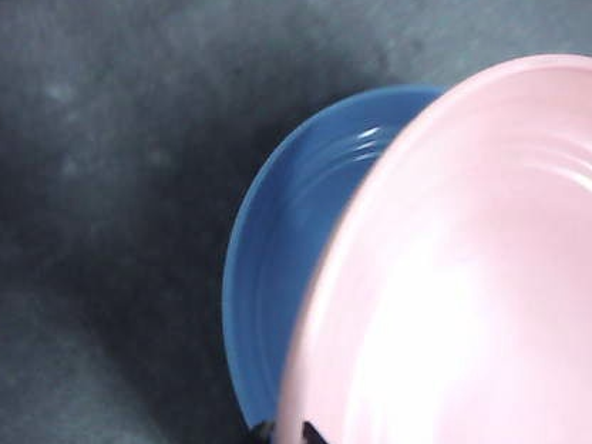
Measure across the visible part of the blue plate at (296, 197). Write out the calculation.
Real size ~ 12.2 cm
Edge pixels: (229, 366), (370, 91)
Apparent size = sqrt((370 - 229)**2 + (366 - 91)**2) = 309 px
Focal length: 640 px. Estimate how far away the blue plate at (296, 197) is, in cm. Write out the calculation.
Depth = focal length * real size / apparent size = 640 * 12.2 / 309 = 25.3 cm
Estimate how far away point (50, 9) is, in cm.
25.6
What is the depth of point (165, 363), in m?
0.243
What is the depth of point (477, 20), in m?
0.334
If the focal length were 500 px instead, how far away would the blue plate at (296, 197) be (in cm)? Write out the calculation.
Depth = focal length * real size / apparent size = 500 * 12.2 / 309 = 19.7 cm
